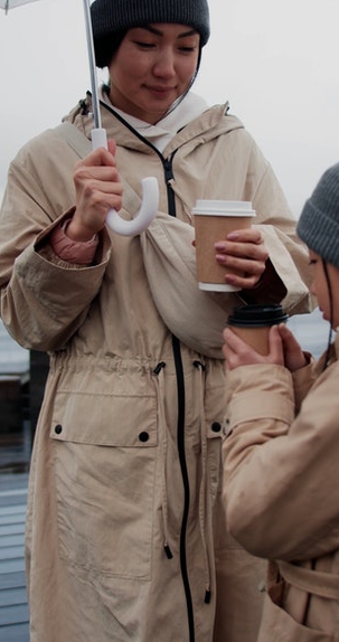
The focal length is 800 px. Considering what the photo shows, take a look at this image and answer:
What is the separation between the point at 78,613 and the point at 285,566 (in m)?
0.51

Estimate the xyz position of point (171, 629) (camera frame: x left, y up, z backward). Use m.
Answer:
(0.00, -0.54, -1.42)

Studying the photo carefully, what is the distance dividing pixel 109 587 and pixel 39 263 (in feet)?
1.92

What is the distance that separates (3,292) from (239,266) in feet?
1.57

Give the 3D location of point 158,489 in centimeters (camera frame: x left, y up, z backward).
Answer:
(2, -30, -142)

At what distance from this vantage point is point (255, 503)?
1.06m

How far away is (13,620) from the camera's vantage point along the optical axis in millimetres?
2836

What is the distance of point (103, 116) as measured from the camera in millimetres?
1524

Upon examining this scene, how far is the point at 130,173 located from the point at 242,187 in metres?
0.24

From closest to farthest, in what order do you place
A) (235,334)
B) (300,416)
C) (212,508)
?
(300,416) → (235,334) → (212,508)

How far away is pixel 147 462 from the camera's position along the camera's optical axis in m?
1.43

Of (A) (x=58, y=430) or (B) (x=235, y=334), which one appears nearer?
(B) (x=235, y=334)

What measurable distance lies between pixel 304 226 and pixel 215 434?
1.59 ft

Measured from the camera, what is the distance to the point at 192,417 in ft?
4.78

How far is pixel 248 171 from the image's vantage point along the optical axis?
5.33 feet

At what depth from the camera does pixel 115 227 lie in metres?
1.30

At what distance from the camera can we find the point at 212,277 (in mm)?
1290

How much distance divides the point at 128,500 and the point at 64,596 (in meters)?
0.24

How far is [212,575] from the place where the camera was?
4.82ft

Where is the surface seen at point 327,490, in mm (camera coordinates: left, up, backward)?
(-201, -216, -1025)

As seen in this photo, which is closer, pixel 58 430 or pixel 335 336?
pixel 335 336

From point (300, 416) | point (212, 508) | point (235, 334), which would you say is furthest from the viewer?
point (212, 508)
